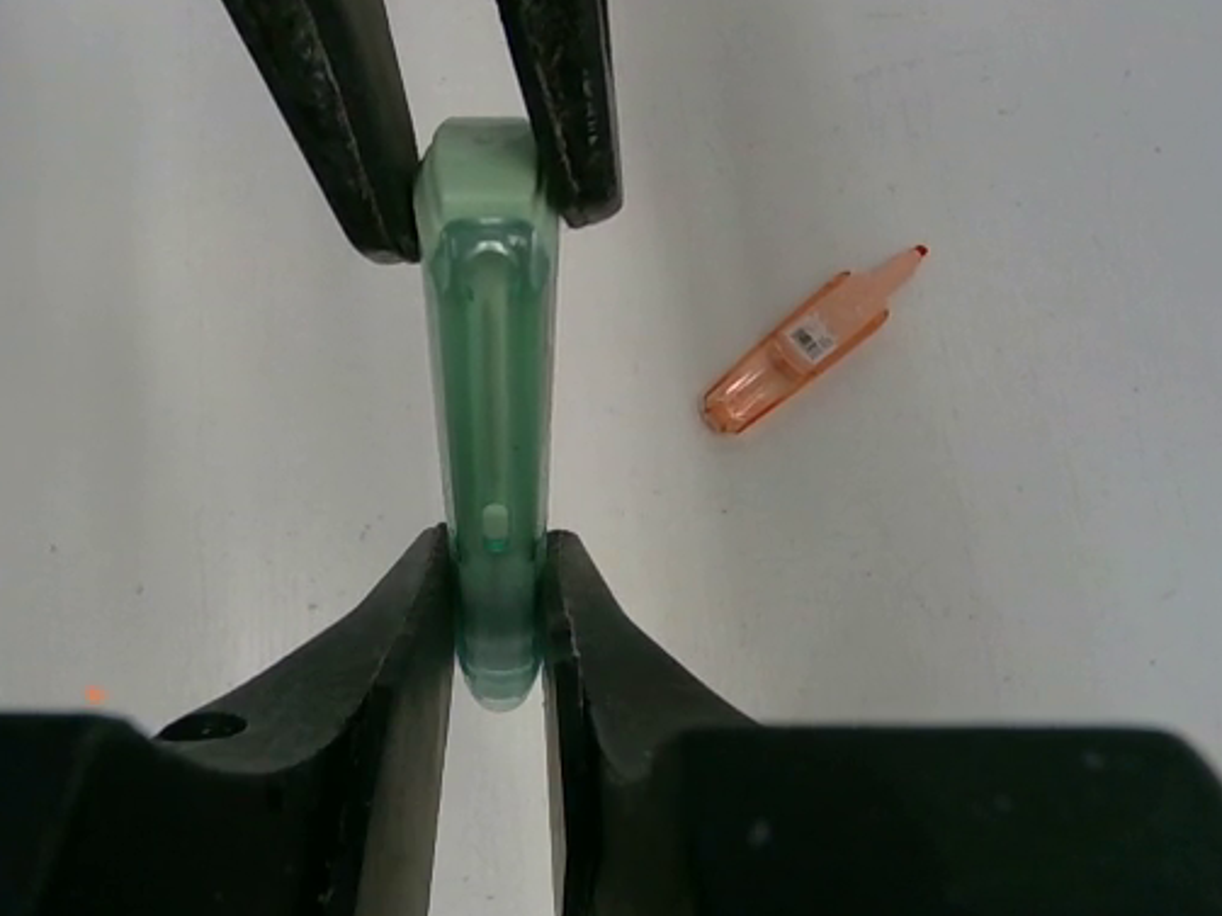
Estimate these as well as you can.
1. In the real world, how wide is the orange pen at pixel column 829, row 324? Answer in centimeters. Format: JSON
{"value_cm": 2.7}
